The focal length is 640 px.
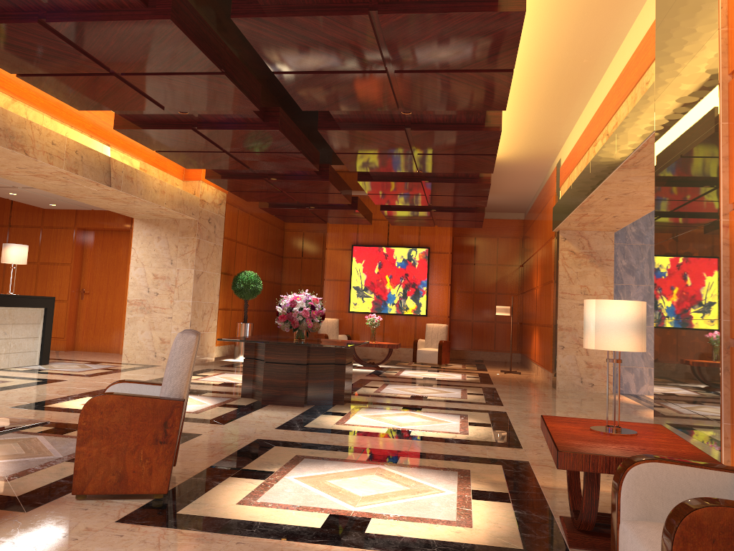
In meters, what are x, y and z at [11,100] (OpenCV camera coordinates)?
(-4.23, -1.78, 7.55)

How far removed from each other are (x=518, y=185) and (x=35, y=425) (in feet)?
41.0

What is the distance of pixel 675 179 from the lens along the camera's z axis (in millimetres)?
4646

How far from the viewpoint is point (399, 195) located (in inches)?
453

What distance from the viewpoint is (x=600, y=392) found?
1065 centimetres

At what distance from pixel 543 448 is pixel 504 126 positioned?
5.77 m

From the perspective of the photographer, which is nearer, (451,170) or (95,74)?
(95,74)

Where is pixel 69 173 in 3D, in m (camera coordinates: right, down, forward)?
(-3.86, -0.99, 8.24)

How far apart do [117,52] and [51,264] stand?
32.2 feet

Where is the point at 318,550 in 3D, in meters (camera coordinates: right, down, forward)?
(-0.23, 1.42, 3.01)

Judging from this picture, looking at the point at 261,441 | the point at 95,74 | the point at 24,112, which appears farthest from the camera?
the point at 24,112

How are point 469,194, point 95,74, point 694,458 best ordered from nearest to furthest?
point 694,458 → point 95,74 → point 469,194

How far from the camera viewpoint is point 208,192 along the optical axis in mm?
12522

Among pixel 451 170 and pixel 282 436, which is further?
pixel 451 170

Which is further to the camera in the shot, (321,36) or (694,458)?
(321,36)

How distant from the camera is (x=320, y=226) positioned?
61.8 ft

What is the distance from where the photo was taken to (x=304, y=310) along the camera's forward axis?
7988 mm

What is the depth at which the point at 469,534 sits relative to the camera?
3.33 meters

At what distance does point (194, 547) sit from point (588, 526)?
1.93 metres

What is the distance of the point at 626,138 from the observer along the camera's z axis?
6134 millimetres

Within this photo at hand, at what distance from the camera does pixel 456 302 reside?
17982 millimetres

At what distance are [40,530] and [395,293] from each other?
1313 cm

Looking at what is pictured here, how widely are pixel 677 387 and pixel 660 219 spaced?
52.1 inches
